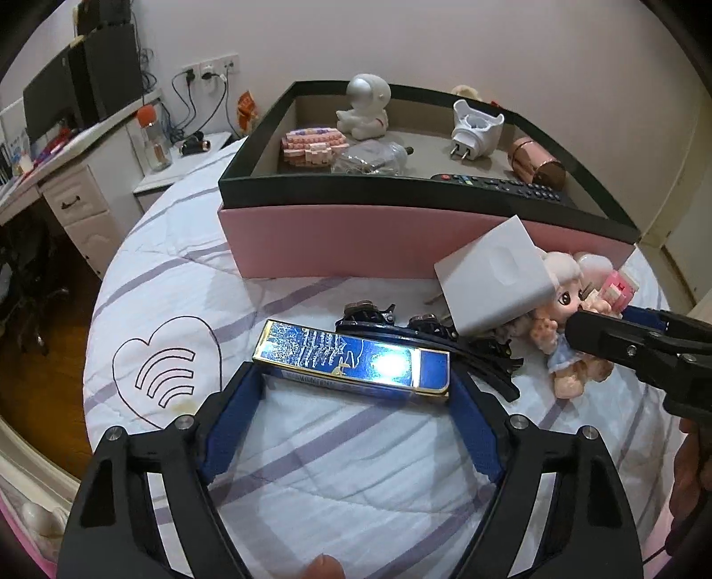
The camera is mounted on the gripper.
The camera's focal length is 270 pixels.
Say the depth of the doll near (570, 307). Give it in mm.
Approximately 99 mm
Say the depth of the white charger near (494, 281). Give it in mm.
Approximately 104 mm
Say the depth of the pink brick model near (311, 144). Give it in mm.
Approximately 181 mm
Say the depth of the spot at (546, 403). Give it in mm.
Approximately 104 mm
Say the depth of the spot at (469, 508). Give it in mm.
Approximately 77 mm
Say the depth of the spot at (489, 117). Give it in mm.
Approximately 220 mm
